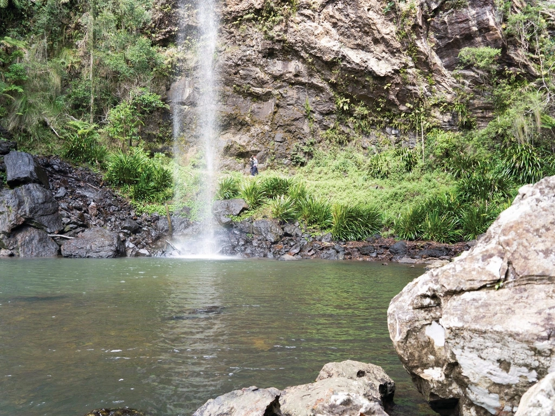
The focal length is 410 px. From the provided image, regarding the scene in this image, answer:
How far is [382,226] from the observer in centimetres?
1612

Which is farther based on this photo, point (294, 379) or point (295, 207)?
point (295, 207)

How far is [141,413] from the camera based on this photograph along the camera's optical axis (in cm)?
277

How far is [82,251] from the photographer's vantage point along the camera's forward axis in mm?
12773

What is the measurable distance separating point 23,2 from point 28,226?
13.5 m

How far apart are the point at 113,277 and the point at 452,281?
25.0ft

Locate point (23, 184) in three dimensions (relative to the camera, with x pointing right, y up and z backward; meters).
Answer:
(-8.86, 0.82, -14.26)

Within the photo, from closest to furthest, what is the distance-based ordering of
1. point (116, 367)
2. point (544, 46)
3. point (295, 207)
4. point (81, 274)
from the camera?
point (116, 367) → point (81, 274) → point (295, 207) → point (544, 46)

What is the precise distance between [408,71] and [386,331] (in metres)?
20.5

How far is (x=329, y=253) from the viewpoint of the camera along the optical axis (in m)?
14.2

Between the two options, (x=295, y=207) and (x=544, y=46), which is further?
(x=544, y=46)

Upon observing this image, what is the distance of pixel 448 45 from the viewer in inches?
858

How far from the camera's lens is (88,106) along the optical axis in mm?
21703

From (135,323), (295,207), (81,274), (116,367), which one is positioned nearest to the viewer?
(116,367)

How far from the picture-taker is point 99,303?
19.5ft

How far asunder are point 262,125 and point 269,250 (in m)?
10.7

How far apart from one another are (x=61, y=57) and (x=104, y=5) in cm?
349

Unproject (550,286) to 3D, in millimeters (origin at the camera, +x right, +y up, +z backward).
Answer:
(1434, -414, -2152)

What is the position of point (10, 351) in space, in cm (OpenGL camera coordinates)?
(-247, -133, -379)

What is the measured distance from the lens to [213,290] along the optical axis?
725 centimetres

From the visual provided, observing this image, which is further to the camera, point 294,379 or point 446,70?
point 446,70

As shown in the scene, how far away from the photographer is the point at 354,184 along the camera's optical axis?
20.5m

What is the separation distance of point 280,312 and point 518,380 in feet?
12.3
